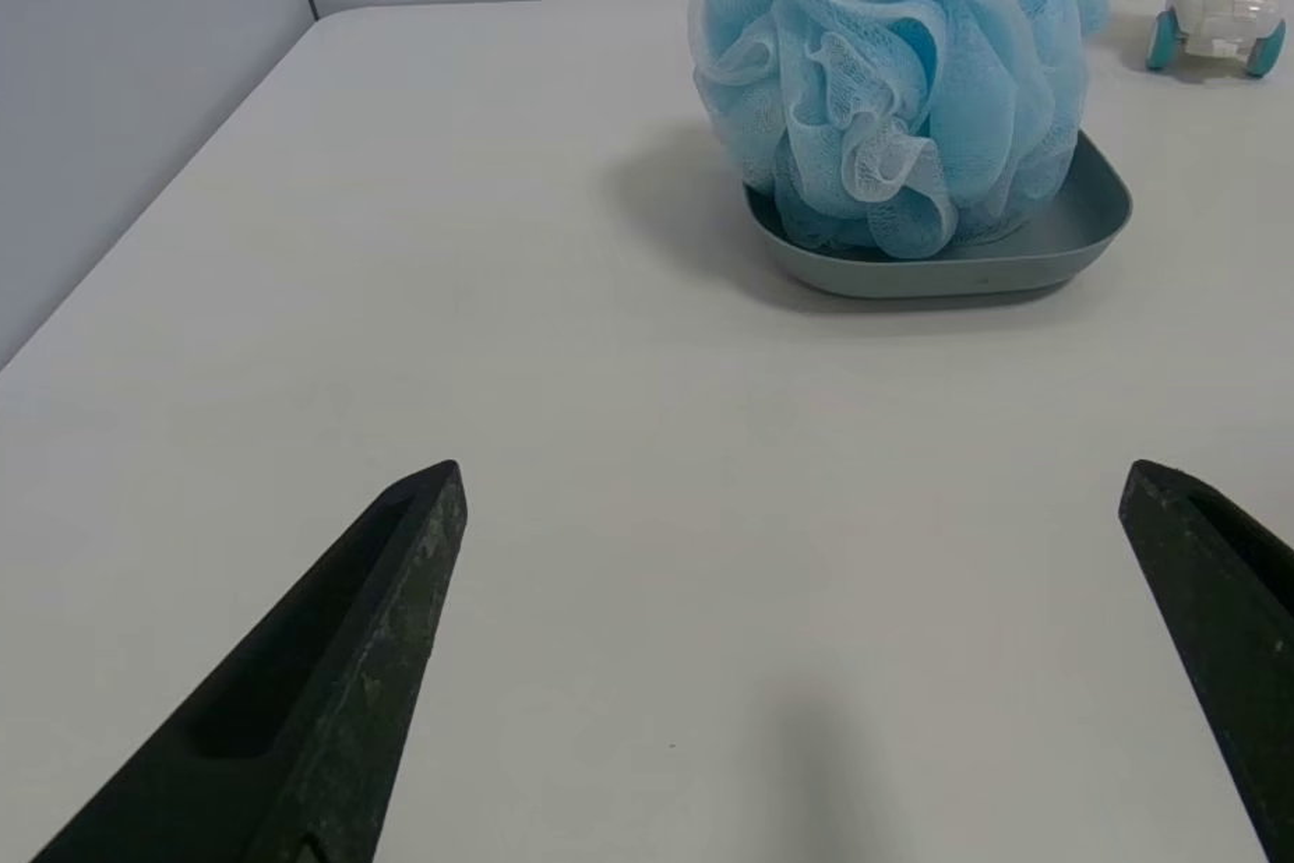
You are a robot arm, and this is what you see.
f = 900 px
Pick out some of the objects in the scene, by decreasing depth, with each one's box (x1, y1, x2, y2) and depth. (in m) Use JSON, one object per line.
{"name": "gray plastic tray", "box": [745, 133, 1132, 299], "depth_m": 0.322}
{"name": "blue mesh bath sponge", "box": [690, 0, 1106, 258], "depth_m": 0.259}

